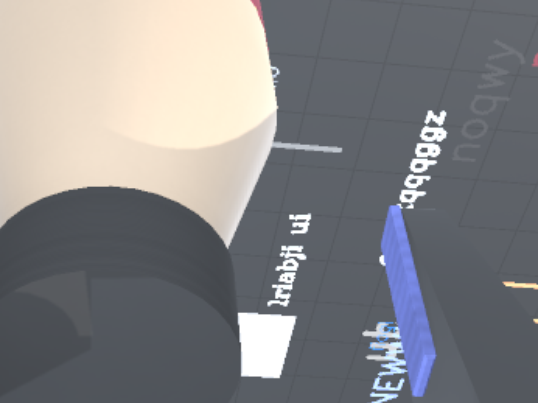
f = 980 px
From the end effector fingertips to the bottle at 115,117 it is 2.0 centimetres.
